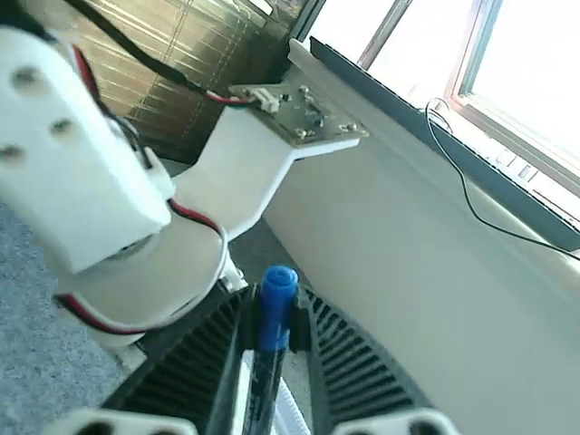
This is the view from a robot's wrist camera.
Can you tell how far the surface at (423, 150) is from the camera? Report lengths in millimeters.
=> 470 millimeters or so.
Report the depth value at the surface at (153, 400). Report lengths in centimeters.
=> Roughly 8.0 centimeters from the viewpoint.
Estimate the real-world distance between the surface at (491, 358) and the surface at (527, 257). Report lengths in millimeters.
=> That's roughly 118 millimeters.
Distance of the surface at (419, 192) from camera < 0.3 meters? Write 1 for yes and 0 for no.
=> 0
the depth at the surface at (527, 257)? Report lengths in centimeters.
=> About 39.7 centimeters from the camera.
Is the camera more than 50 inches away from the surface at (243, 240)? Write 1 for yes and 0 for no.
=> 0
